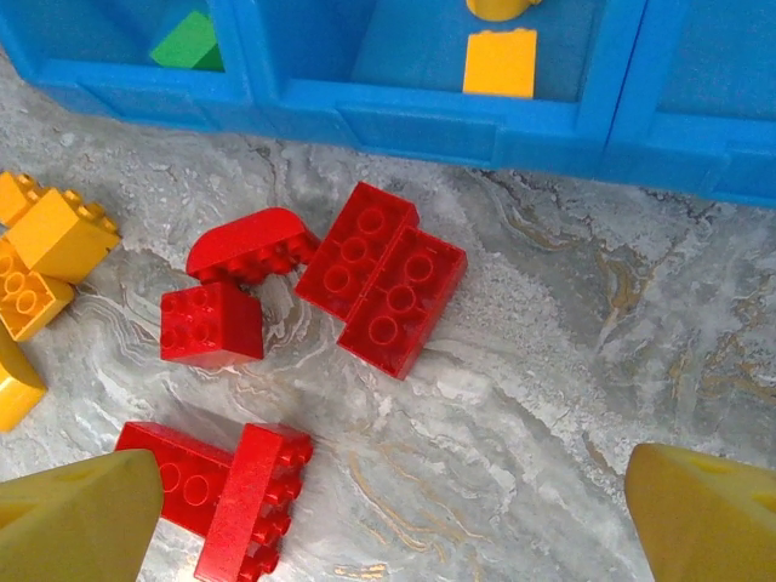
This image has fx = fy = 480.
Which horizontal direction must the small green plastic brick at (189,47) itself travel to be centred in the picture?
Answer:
Right.
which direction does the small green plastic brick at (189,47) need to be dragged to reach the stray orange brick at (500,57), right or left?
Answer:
Right.
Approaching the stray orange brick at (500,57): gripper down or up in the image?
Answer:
Up.
